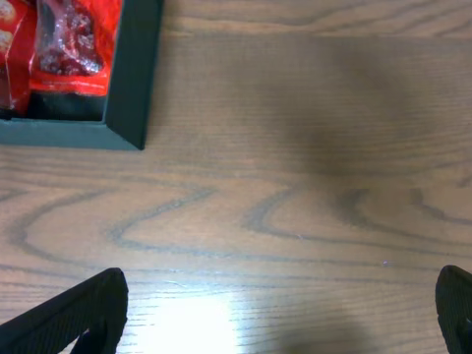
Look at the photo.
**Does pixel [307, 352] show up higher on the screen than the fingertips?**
No.

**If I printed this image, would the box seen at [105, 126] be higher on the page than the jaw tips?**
Yes.

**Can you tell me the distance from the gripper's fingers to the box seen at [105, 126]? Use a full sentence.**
The box lies roughly 22.6 cm from the fingertips.

